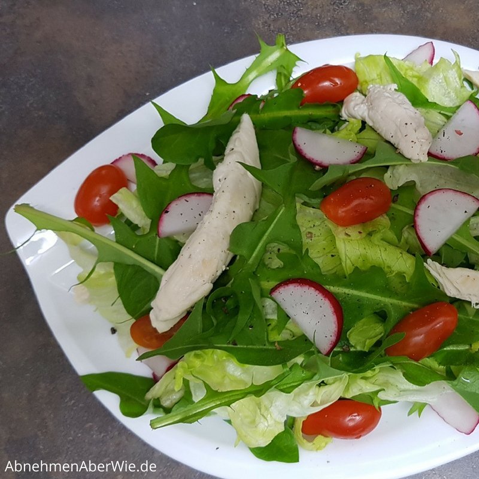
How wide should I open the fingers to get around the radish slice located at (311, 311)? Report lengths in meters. 0.018
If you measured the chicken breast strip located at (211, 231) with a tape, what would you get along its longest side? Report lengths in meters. 0.092
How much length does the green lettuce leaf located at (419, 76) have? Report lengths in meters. 0.052
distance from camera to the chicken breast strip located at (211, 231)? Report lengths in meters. 0.277
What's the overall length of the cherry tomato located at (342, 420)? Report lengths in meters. 0.033
